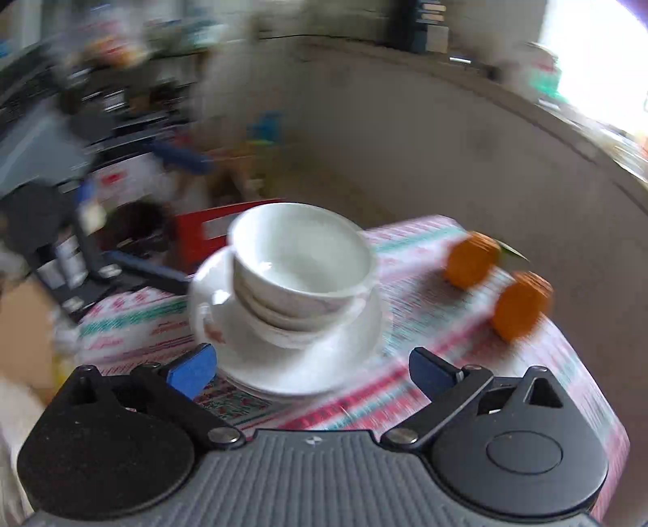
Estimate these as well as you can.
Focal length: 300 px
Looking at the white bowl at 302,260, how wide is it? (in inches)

4.0 inches

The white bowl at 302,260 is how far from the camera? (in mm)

253 millimeters

